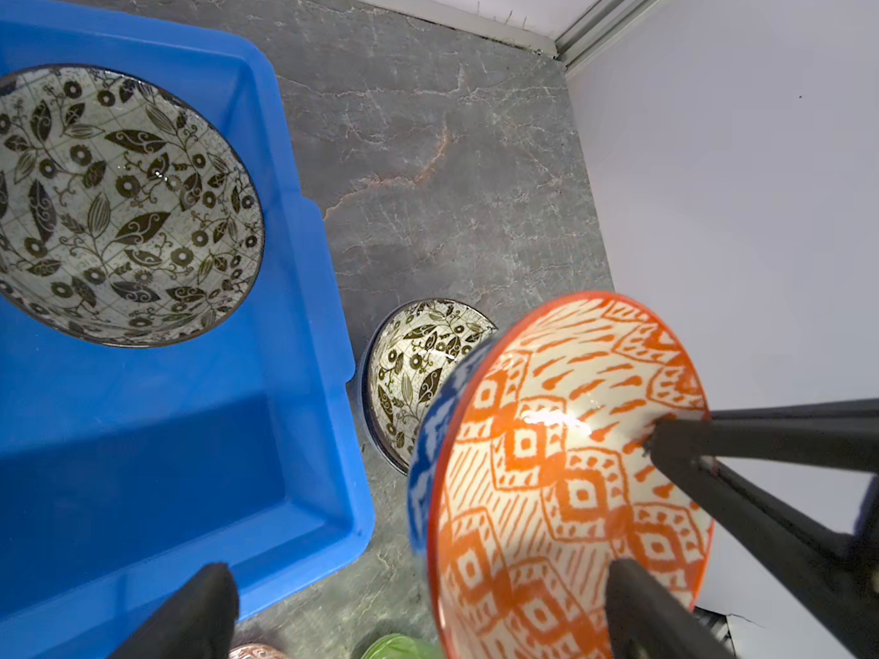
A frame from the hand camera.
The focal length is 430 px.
- If the blue plastic bin at 155,463 were slid straight up to the top edge of the photo, would it still be in the right half?
= no
- Before grasping, the arm should get the leaf-patterned bowl at 103,201 into the image centre. Should the camera yaw right or left?
= left
